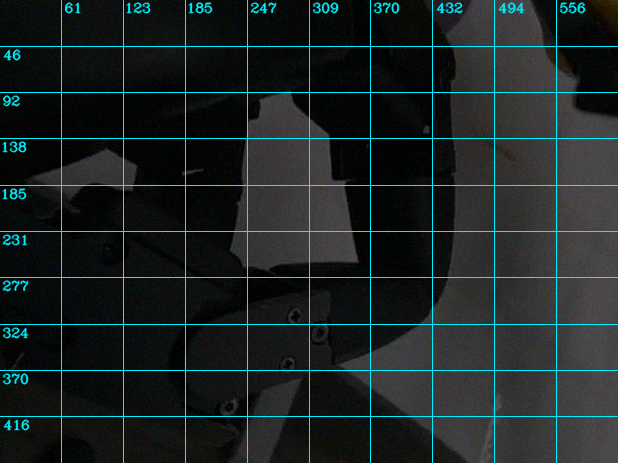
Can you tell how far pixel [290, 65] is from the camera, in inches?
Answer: 2.8 in
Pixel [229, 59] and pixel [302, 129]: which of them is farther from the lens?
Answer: pixel [302, 129]
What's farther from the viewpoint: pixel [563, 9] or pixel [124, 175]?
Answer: pixel [124, 175]
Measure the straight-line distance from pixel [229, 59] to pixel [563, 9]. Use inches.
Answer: 6.3 in
